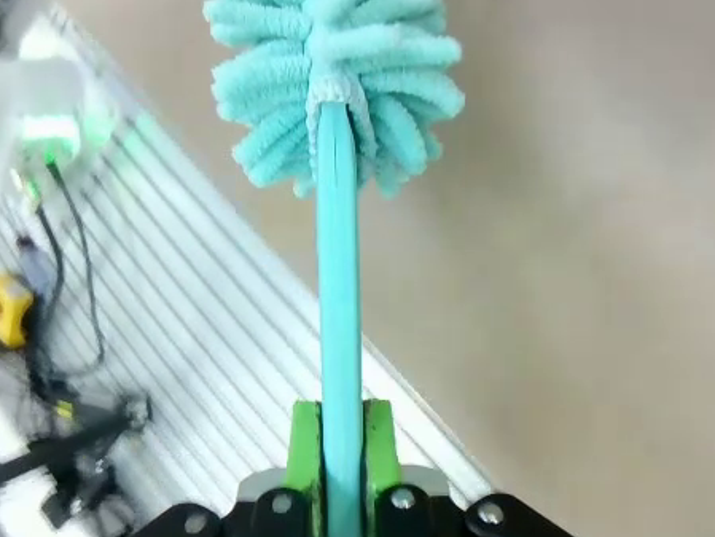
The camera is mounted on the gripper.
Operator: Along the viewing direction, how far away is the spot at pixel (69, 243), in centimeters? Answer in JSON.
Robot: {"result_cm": 67.5}
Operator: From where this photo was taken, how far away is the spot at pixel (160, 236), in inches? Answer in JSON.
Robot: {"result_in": 24.4}
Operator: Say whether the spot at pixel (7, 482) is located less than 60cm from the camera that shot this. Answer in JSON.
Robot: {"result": true}
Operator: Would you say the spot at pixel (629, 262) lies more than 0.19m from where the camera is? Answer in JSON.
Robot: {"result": true}
